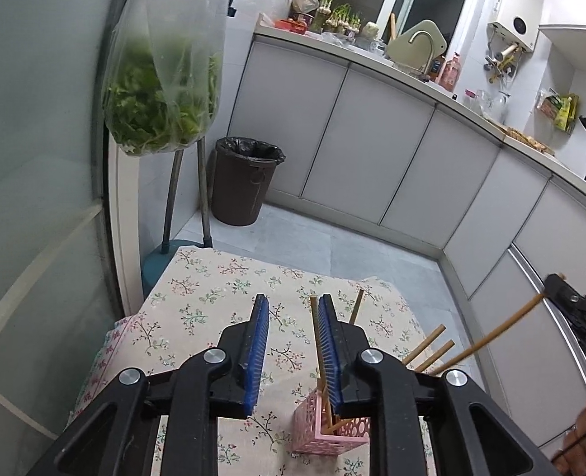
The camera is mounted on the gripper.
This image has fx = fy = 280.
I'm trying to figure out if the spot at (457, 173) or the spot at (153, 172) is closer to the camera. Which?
spot at (153, 172)
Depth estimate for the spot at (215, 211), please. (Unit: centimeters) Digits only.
111
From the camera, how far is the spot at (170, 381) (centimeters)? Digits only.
7
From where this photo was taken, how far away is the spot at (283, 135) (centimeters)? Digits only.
113
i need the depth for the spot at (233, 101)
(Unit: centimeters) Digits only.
105
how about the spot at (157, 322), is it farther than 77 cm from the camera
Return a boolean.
false
